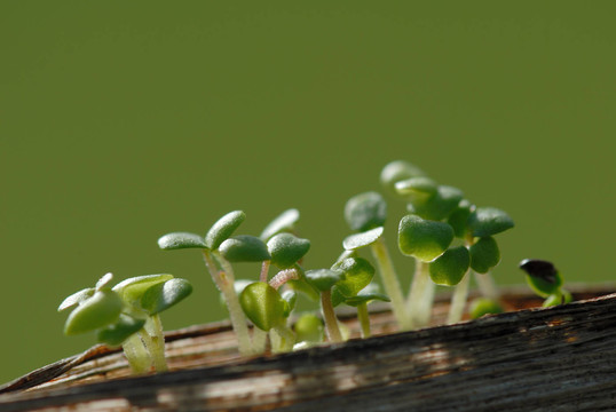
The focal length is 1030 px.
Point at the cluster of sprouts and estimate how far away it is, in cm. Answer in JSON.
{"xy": [347, 280], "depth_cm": 8.1}
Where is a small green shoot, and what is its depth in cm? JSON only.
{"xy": [127, 316], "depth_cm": 7.5}
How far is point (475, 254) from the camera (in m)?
0.085
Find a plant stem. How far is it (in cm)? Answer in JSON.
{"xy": [230, 300], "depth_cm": 8.6}
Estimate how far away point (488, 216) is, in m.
0.084
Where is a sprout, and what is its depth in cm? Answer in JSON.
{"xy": [222, 264], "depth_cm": 8.5}
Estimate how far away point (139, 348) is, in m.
0.082
